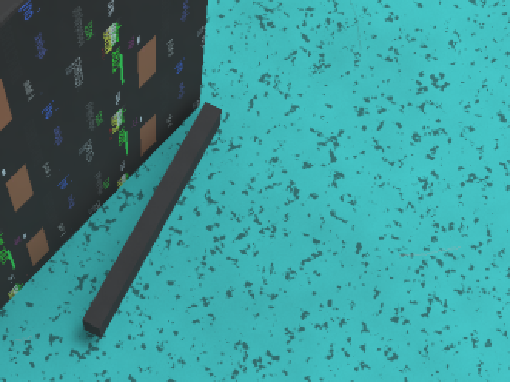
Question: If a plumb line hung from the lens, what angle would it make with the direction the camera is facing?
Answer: Around 21 deg.

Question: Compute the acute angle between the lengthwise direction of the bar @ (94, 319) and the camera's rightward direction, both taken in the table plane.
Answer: Around 64 deg.

